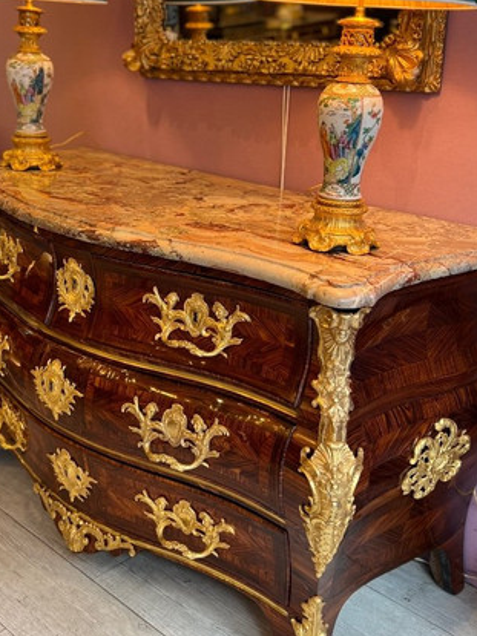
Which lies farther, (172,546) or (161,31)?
(161,31)

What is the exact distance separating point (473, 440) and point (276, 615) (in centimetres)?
56

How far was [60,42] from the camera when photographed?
8.31ft

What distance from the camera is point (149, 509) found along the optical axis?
5.61 ft

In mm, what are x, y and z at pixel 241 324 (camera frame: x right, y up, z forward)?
(6, -11, 1445)

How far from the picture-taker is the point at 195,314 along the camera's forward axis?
4.91ft

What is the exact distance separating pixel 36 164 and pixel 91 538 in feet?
3.32

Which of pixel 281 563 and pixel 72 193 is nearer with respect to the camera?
pixel 281 563

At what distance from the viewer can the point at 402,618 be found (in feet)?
6.20

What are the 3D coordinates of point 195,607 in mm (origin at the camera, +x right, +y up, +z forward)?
(-107, -710, 1887)

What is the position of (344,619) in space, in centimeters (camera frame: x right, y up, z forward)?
(26, -73, 188)

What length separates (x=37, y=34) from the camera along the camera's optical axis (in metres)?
1.99

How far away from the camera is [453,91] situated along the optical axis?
168 centimetres

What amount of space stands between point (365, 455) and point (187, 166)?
116 centimetres

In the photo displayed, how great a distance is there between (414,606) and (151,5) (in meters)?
1.80

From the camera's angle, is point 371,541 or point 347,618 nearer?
point 371,541

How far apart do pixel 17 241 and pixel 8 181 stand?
0.57 ft

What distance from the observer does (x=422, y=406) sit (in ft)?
5.08

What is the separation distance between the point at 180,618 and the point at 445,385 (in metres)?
0.86

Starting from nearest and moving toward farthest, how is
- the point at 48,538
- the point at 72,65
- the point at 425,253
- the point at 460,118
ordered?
the point at 425,253, the point at 460,118, the point at 48,538, the point at 72,65

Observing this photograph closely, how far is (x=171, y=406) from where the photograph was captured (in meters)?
1.57

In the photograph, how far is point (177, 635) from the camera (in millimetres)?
1800

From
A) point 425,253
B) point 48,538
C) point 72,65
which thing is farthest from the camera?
point 72,65
